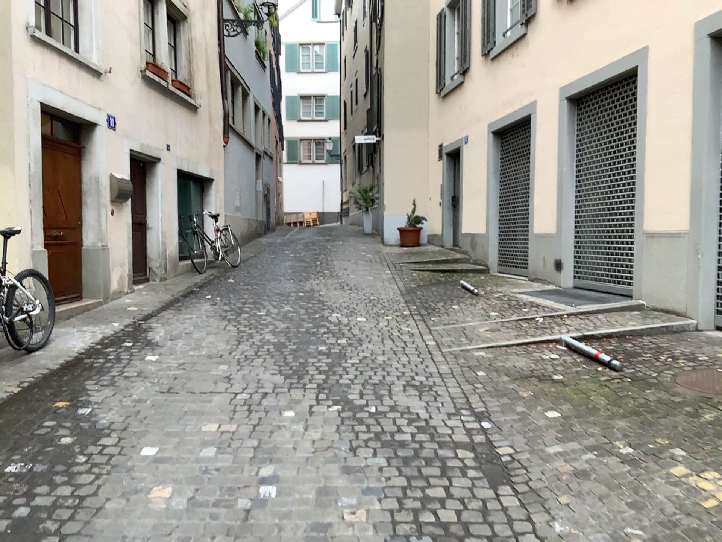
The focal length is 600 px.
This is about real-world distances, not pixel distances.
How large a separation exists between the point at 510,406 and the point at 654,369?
47.4 inches

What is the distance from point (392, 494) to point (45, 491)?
62.0 inches

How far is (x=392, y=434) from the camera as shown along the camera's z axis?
3.42 meters

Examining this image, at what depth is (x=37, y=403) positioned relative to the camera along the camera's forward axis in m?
3.79

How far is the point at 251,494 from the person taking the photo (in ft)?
9.01

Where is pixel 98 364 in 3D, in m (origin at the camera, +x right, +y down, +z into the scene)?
(-1.99, 0.72, 4.70)

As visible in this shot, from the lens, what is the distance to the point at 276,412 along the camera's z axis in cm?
373

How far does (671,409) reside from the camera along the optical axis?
3.54 m

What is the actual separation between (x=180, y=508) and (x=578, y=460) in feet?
6.32

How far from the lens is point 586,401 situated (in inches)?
149

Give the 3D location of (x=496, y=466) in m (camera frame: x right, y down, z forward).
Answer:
(0.71, 0.98, 3.04)

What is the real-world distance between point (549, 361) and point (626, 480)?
6.24 ft

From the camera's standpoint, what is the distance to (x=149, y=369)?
456 centimetres

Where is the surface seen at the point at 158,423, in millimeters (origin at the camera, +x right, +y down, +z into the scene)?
(-1147, 885, 3510)

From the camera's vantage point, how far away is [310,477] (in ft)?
9.57

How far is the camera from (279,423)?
3.56 m
